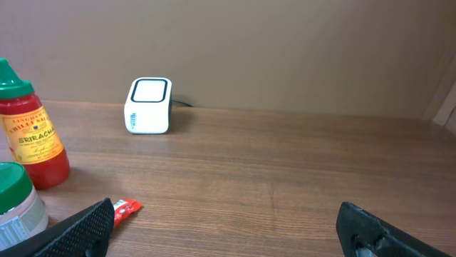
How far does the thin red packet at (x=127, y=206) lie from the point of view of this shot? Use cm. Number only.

30.5

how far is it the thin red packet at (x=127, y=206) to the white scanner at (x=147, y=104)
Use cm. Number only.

23.1

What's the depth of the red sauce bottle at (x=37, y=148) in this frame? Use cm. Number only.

30.9

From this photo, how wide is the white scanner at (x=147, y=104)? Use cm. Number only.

9.2

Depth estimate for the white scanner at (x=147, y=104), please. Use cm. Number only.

47.6

